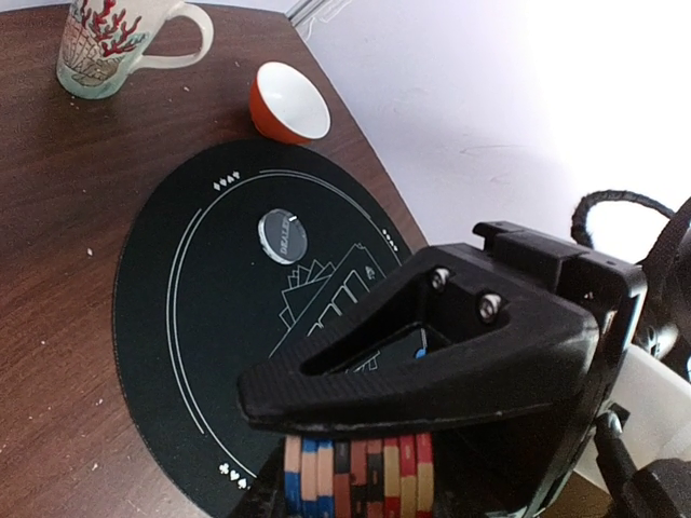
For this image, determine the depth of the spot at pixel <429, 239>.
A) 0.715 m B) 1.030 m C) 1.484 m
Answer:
A
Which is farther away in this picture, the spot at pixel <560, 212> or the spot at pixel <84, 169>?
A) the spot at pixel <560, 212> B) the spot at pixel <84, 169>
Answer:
A
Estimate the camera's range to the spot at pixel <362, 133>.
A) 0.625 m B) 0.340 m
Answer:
A
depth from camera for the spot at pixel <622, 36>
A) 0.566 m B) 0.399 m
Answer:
B
